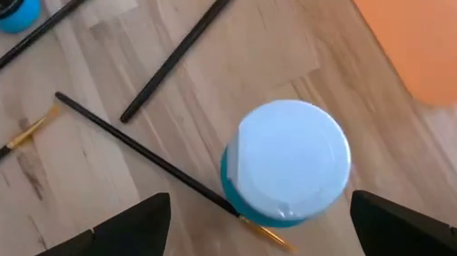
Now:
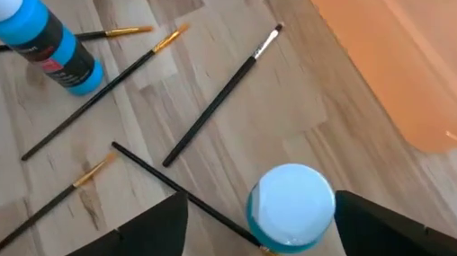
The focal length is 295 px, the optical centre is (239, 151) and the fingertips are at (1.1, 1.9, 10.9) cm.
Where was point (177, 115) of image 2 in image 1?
[138, 59]
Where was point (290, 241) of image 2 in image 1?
[284, 214]
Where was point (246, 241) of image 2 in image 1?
[221, 209]
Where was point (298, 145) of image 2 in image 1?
[284, 94]
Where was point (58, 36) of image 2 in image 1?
out of view
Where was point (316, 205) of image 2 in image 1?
[322, 163]
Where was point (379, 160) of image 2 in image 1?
[378, 114]
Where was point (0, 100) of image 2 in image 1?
out of view
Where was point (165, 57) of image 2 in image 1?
out of view
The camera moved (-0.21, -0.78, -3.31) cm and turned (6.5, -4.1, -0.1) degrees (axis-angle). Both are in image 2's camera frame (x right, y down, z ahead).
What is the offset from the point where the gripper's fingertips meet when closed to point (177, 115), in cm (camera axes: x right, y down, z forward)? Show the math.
Match in image 1: (138, 59)
Lens distortion: small
With the camera's turn undone = (138, 59) rotated by (-6.5, 4.1, 0.1) degrees = (164, 96)
Parallax in y = 96 - 115 = -19 px
Pixels from centre = 96 - 151 = -55 px
Depth = (focal length * move down - pixels from centre * move ahead) / parallax = (295 * (-0.78) - (-55) * (-3.31)) / (-19) = (-230.1 - 182.05) / (-19) = -412.15 / (-19) = 21.7 cm
Right of the camera = (x - centre x) * depth / focal length = (177 - 239) * 21.7 / 295 = -4.6 cm
Down from the camera = (y - centre y) * depth / focal length = (115 - 151) * 21.7 / 295 = -2.6 cm
Offset = (right, down, depth) - fingertips = (-4.6, -2.6, 21.7) - (1.1, 1.9, 10.9) = (-5.7, -4.5, 10.8) cm
Would the fingertips close on that exact spot? no
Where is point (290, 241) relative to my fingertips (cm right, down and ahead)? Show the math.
Match in image 1: (284, 214)
Lens distortion: small
With the camera's turn undone = (284, 214) rotated by (-6.5, 4.1, 0.1) degrees = (308, 251)
Parallax in x = 308 - 290 = 18 px
Pixels from centre = 308 - 239 = 69 px
Depth = (focal length * move right - pixels from centre * move ahead) / parallax = (295 * (-0.21) - 69 * (-3.31)) / 18 = (-61.95 - (-228.39)) / 18 = 166.44 / 18 = 9.2 cm
Right of the camera = (x - centre x) * depth / focal length = (290 - 239) * 9.2 / 295 = 1.6 cm
Down from the camera = (y - centre y) * depth / focal length = (241 - 151) * 9.2 / 295 = 2.8 cm
Offset = (right, down, depth) - fingertips = (1.6, 2.8, 9.2) - (1.1, 1.9, 10.9) = (0.5, 0.9, -1.7) cm
Would the fingertips close on that exact spot? yes
